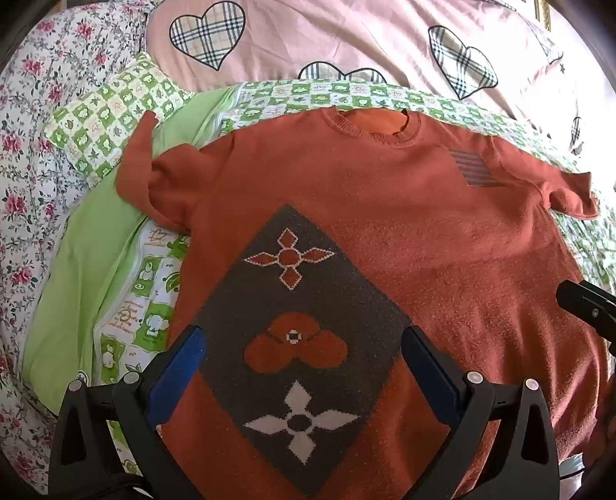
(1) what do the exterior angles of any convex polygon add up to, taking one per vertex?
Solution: They always add up to 360 degrees.
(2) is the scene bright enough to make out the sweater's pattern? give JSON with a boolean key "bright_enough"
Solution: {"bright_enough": true}
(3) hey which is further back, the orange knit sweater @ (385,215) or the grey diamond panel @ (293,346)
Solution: The orange knit sweater.
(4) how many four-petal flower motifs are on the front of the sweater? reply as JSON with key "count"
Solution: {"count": 2}
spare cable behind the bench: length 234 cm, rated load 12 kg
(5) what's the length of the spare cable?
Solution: 234 cm
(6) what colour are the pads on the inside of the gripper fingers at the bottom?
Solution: blue
